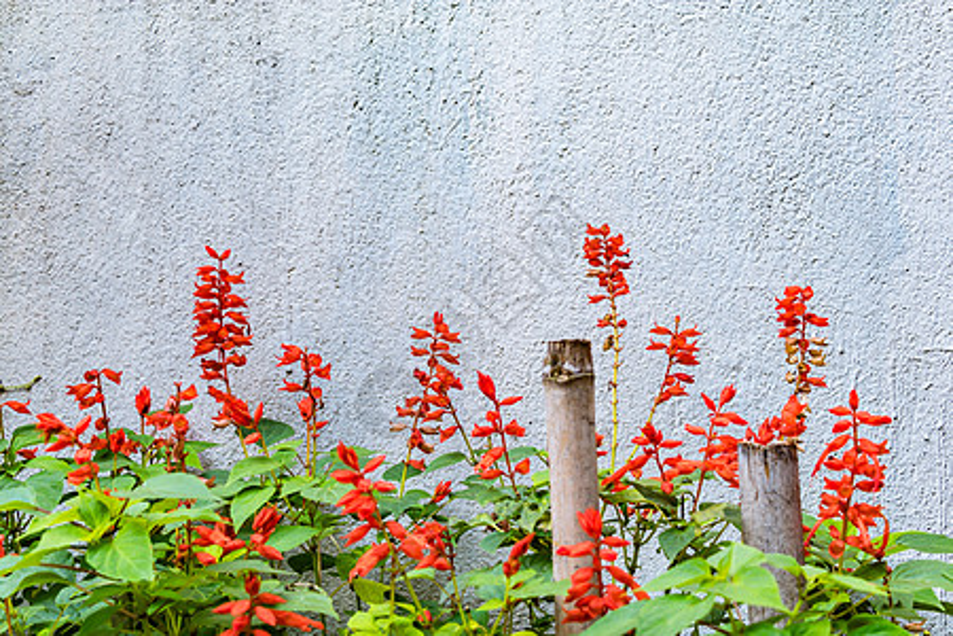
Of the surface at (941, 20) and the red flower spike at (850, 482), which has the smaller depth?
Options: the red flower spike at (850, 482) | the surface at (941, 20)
the red flower spike at (850, 482)
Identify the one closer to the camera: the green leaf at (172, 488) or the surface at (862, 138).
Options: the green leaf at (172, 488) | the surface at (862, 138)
the green leaf at (172, 488)
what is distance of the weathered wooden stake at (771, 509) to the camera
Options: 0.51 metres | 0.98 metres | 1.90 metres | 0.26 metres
0.98 metres
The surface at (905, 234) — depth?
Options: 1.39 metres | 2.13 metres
1.39 metres
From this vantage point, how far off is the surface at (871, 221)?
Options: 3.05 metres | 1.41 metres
1.41 metres
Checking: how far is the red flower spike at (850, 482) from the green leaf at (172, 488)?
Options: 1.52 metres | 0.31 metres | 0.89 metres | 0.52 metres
0.52 metres
